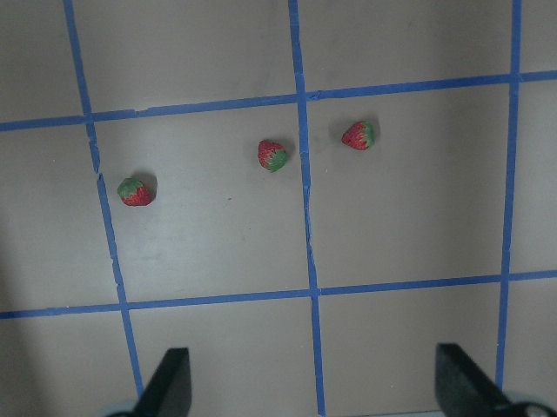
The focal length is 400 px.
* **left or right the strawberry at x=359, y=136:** right
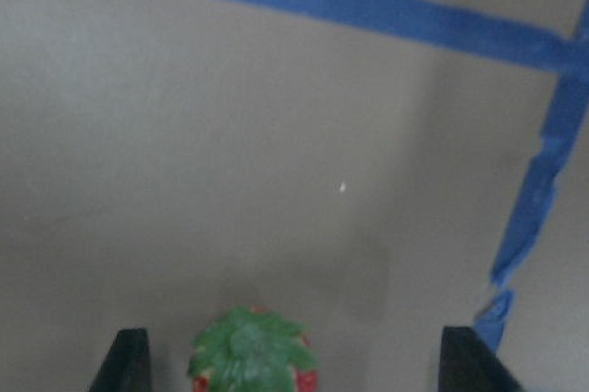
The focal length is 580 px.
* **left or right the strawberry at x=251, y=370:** left
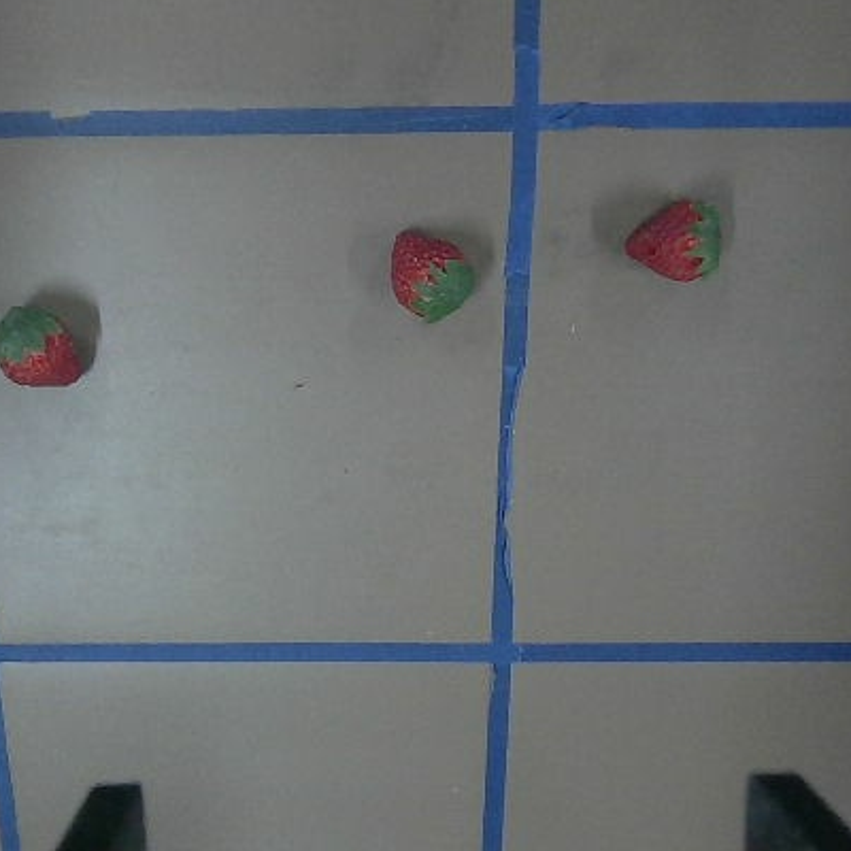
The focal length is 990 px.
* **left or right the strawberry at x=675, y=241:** right
